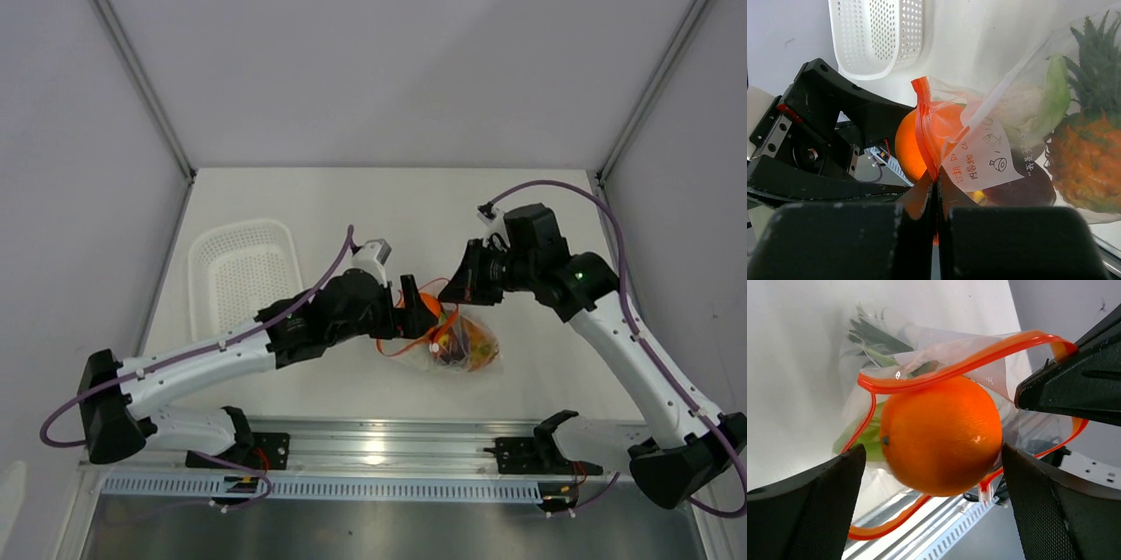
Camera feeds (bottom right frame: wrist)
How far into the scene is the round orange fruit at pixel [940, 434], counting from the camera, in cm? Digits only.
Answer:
12.1
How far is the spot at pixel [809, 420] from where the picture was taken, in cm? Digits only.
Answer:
28.8
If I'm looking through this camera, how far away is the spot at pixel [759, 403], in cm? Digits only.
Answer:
25.8
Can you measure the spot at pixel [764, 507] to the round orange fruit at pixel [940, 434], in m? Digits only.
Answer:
0.079
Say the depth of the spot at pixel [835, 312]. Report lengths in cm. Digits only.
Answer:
31.0
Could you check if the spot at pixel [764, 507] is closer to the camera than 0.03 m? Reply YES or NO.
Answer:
NO
